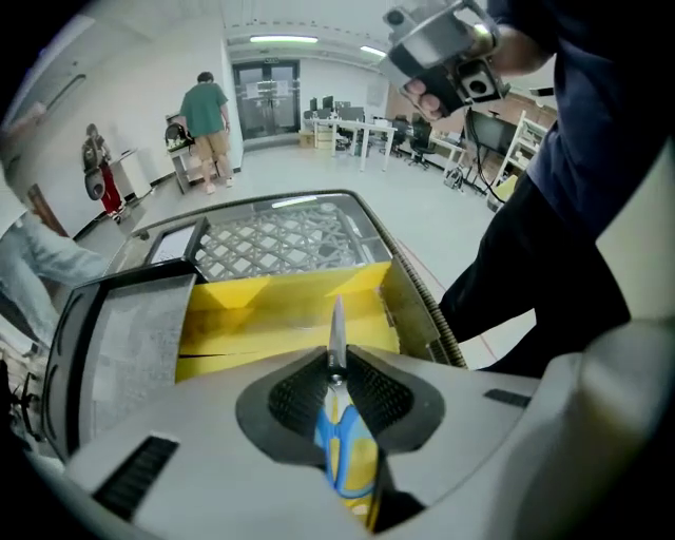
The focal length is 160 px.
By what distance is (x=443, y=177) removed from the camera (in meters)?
2.79

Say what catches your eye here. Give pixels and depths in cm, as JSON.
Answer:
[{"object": "open box", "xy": [263, 316], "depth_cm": 14.9}]

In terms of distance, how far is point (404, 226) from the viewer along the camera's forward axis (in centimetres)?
146.3

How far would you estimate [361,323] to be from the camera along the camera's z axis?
6.13 inches

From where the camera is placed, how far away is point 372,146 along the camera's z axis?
3.76m

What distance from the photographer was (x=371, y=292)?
0.580 feet

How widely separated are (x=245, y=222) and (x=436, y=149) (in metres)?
4.78

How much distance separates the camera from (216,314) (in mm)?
142

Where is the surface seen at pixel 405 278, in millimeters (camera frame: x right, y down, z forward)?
(61, 9, 136)

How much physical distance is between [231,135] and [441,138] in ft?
14.39

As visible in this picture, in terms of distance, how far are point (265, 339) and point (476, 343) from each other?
1.15 meters

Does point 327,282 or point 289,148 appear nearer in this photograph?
point 327,282

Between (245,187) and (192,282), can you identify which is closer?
(192,282)

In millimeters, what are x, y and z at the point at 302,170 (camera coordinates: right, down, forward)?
(-577, -1602, 2319)

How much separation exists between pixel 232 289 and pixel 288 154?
3.96 metres

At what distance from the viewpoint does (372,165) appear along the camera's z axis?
2670mm

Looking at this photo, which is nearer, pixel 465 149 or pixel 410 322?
pixel 410 322

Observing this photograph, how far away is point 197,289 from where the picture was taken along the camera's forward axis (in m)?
0.12
